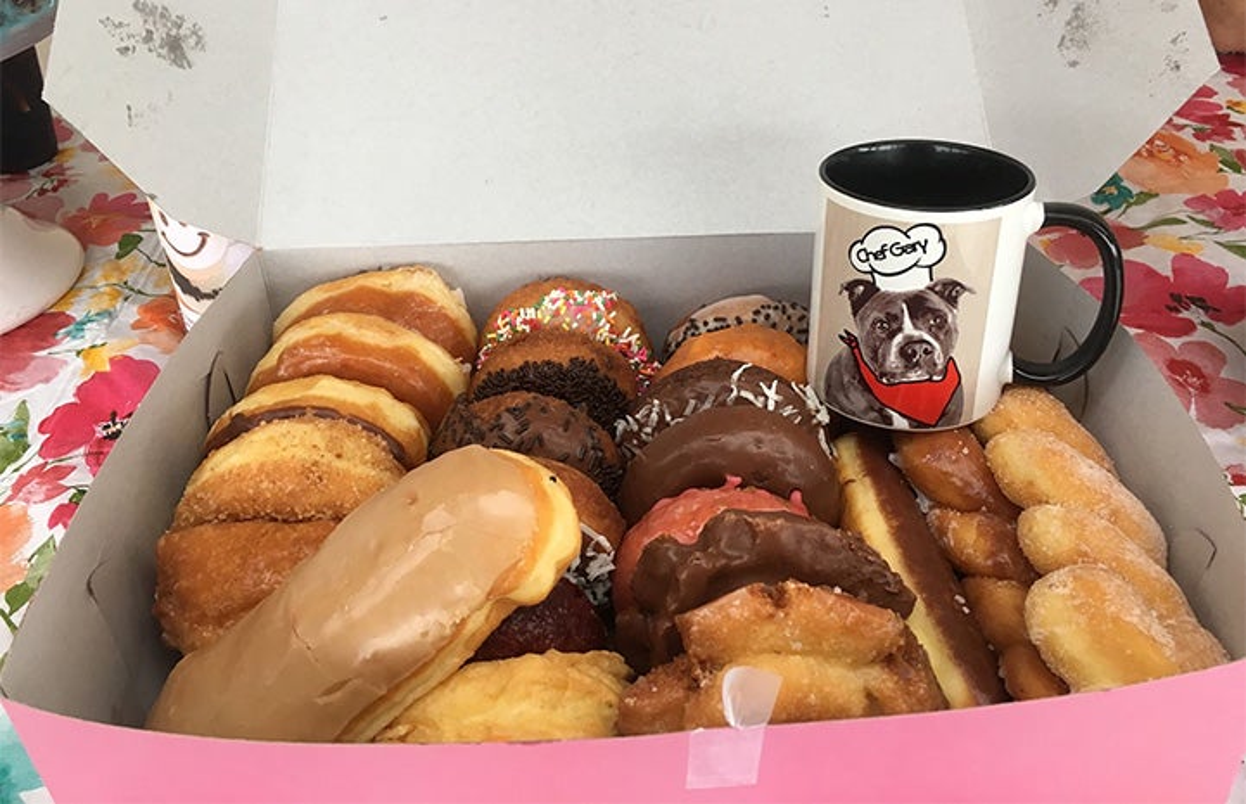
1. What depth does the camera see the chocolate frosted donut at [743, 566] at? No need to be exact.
495 mm
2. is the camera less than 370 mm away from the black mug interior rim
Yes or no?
no
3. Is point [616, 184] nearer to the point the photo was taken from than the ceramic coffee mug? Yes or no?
no
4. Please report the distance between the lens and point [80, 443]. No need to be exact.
752 mm
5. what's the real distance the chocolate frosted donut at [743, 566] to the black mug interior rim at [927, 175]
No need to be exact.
205 mm
